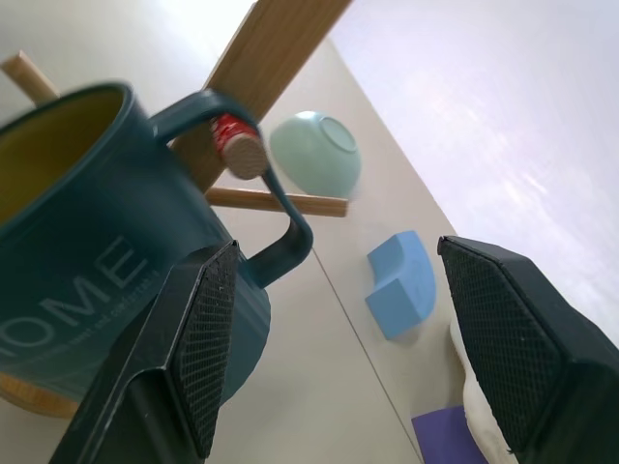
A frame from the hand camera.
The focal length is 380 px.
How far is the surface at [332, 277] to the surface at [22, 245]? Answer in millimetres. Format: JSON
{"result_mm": 317}

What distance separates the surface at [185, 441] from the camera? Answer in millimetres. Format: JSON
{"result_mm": 65}

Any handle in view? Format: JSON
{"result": true}

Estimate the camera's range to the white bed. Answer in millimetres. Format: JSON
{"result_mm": null}

